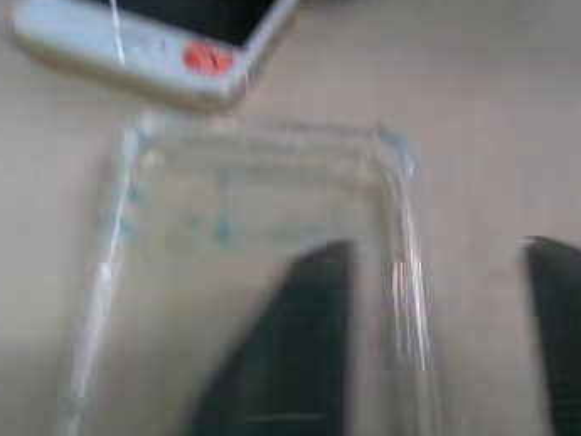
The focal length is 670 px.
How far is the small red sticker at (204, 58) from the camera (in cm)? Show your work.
Actual size ≈ 1.2 cm
Endpoints: (183, 51), (230, 67)
Size in pixels = √((230 - 183)² + (67 - 51)²) = 50 px
Depth = focal length × actual size / size in pixels = 670 × 1.2 / 50 = 16.1 cm
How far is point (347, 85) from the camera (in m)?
0.16
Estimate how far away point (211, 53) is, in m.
0.15
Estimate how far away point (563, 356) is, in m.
0.08
